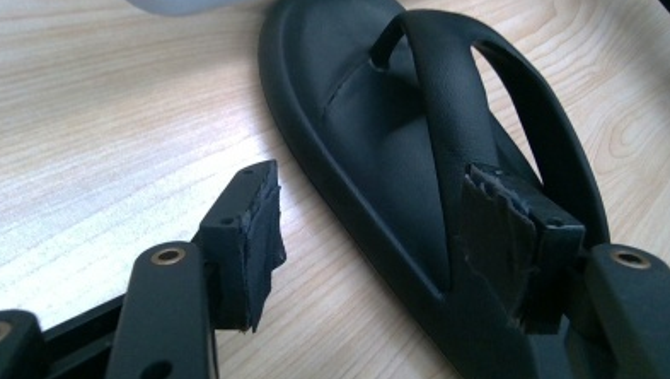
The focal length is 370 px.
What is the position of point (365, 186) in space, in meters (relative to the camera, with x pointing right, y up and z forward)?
(0.013, 0.001, 0.162)

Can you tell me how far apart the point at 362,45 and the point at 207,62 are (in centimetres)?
8.0

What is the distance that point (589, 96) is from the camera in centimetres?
29.3

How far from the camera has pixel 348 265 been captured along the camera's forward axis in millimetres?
167

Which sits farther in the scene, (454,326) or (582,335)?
(454,326)

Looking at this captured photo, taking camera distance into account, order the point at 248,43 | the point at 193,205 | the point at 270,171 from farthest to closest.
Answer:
the point at 248,43, the point at 193,205, the point at 270,171

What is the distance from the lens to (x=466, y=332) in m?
0.14

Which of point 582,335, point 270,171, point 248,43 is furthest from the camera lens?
point 248,43

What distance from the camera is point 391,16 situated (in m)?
0.21

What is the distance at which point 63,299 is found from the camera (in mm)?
125

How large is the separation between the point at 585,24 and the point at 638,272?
1.190ft

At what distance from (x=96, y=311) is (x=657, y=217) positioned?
34.5 centimetres

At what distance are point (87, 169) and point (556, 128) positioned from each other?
21.0 centimetres

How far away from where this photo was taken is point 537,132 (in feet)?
0.62

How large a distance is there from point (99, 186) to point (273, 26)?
0.11 metres

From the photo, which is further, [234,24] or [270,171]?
[234,24]

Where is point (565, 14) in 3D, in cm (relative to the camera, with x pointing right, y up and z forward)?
(20.6, 15.6, 32.7)

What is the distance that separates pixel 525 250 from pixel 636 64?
386 mm

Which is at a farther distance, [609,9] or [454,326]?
[609,9]

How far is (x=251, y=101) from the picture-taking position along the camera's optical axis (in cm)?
17.8

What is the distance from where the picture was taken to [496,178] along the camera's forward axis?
9.1 centimetres

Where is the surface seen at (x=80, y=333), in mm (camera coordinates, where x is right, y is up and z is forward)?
(-44, -25, 63)

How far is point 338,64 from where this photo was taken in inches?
7.36
